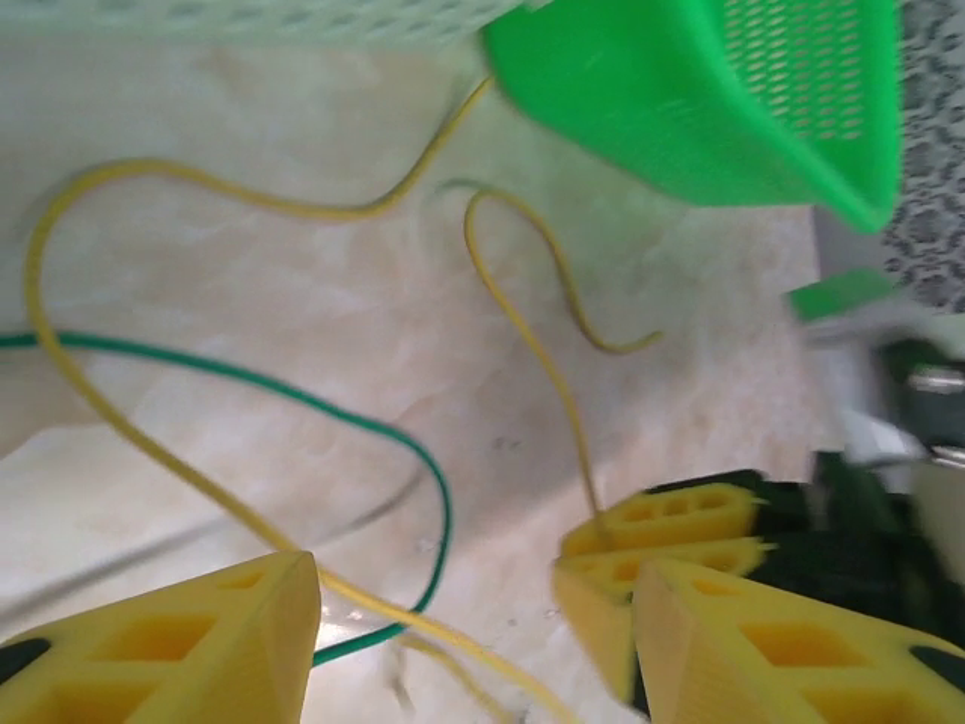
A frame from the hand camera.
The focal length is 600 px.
1. how much further forward from the gripper tips to the white basket seen at <413, 23>
~5.5 inches.
2. Find the gripper displacement, left-right and up-down in the camera view, that aligns it with the white basket seen at <413, 23>.
0.8 inches to the left, 3.4 inches up.
3. hand lined up w/ the bright green basket seen at <732, 101> to within 1.7 inches? Yes or no?
No.
4. How far does the arm still need to advance before the fingertips are even with the bright green basket seen at <732, 101>?
~4.9 inches.
